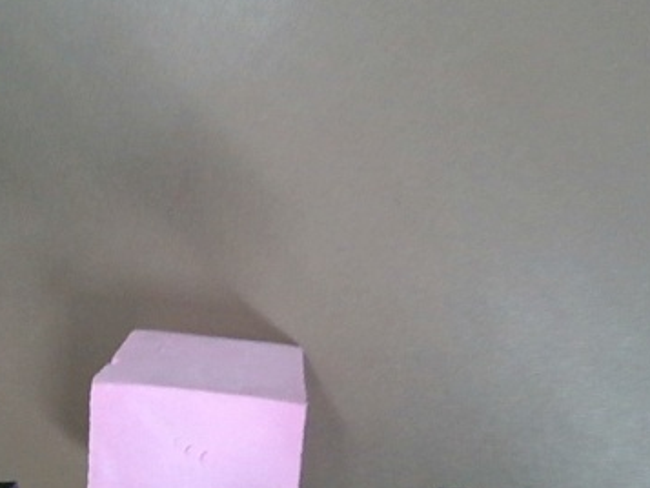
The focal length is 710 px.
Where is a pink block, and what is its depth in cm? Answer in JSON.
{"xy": [197, 417], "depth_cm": 20.4}
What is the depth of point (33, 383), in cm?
26.8
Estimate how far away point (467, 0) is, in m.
0.242
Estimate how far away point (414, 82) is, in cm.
24.7
